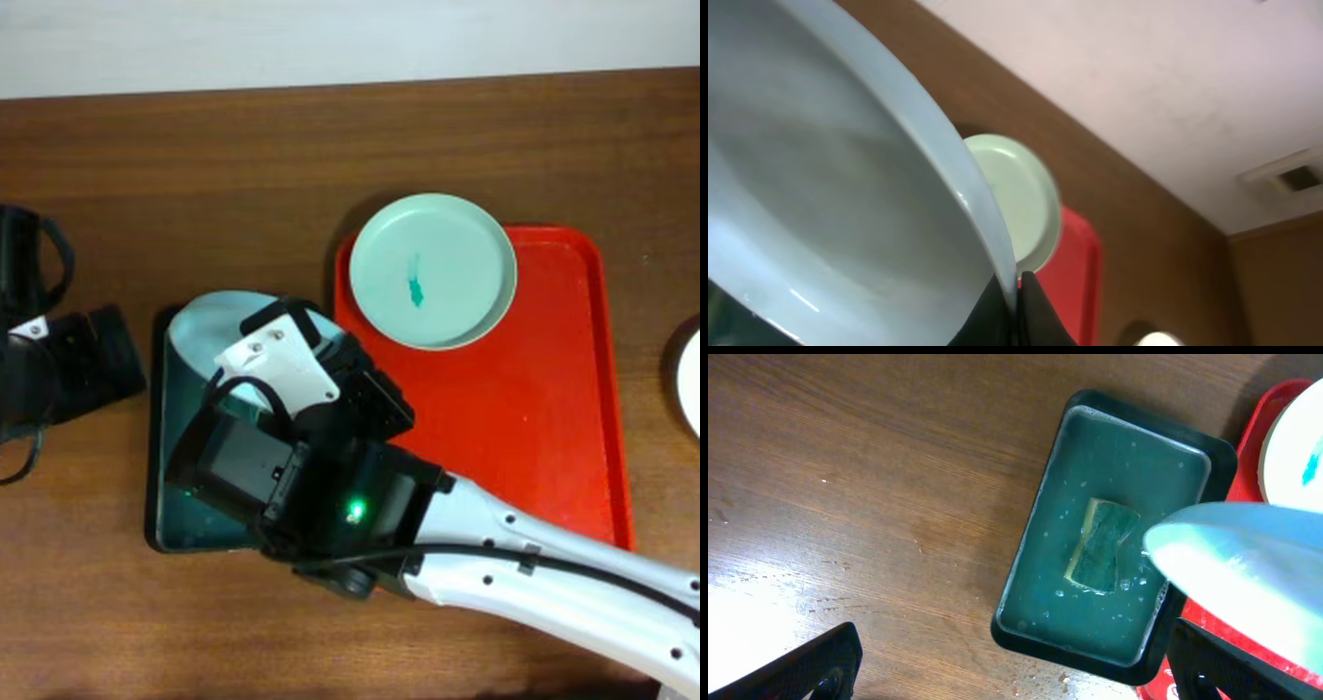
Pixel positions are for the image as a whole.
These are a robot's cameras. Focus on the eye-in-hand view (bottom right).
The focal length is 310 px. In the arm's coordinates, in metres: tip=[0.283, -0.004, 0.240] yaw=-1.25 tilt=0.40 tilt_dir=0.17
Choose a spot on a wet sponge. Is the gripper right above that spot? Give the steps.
Wet sponge: pixel (1102, 545)
Where the gripper would land: (1000, 543)
Error right in the image ≈ 0.107 m
Error up in the image ≈ 0.001 m
Image right, in the arm's axes = (cos(yaw), sin(yaw)) = (cos(-1.25), sin(-1.25)) = (0.315, -0.949)
Image up, in the arm's axes = (-sin(yaw), cos(yaw)) = (0.949, 0.315)
Move = error right × image right + error up × image up = 0.107 × (0.315, -0.949) + 0.001 × (0.949, 0.315) = (0.035, -0.101) m
Target = tip + move = (0.283, -0.004) + (0.035, -0.101) = (0.318, -0.105) m
Distance to move = √(0.035² + (-0.101)²) = 0.107 m
Lined up (within 0.02 m)? 0.107 ≥ 0.02, so no
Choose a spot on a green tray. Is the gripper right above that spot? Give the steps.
Green tray: pixel (1039, 585)
Where the gripper would land: (1000, 543)
Error right in the image ≈ 0.042 m
Error up in the image ≈ -0.045 m
Image right, in the arm's axes = (cos(yaw), sin(yaw)) = (cos(-1.25), sin(-1.25)) = (0.315, -0.949)
Image up, in the arm's axes = (-sin(yaw), cos(yaw)) = (0.949, 0.315)
Move = error right × image right + error up × image up = 0.042 × (0.315, -0.949) + (-0.045) × (0.949, 0.315) = (-0.029, -0.054) m
Target = tip + move = (0.283, -0.004) + (-0.029, -0.054) = (0.254, -0.058) m
Distance to move = √((-0.029)² + (-0.054)²) = 0.061 m
Lined up (within 0.02 m)? 0.061 ≥ 0.02, so no
